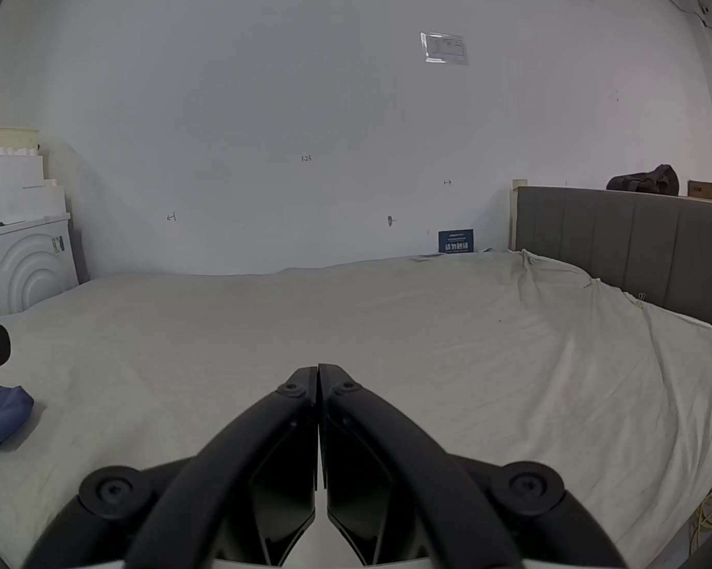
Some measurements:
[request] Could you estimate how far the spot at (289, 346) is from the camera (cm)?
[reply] 60.2 cm
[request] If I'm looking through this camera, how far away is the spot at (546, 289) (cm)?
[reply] 74.5 cm
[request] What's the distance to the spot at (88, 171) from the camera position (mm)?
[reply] 972 mm
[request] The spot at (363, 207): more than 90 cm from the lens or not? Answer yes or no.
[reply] Yes
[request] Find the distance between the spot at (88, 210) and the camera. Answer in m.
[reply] 1.036 m
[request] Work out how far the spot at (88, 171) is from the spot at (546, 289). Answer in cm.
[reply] 199.6 cm
